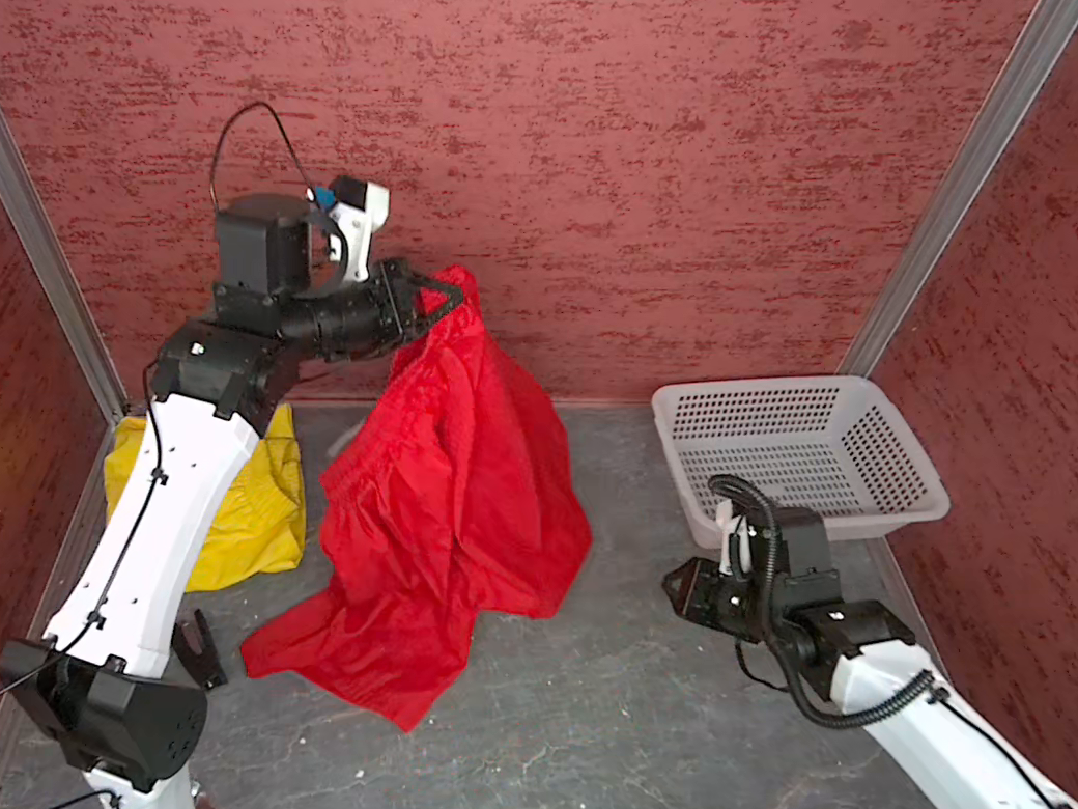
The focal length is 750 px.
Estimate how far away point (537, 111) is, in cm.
89.5
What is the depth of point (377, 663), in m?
0.95
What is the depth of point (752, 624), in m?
0.70
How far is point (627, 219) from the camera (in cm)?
100.1
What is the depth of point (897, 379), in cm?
112.2
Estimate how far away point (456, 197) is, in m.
0.98
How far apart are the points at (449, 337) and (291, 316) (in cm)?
16.9
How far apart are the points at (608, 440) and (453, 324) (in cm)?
58.2
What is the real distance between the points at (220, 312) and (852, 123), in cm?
81.8
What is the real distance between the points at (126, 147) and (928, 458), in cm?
114.1
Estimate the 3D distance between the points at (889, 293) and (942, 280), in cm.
7.2
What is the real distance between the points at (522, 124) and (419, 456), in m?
0.44
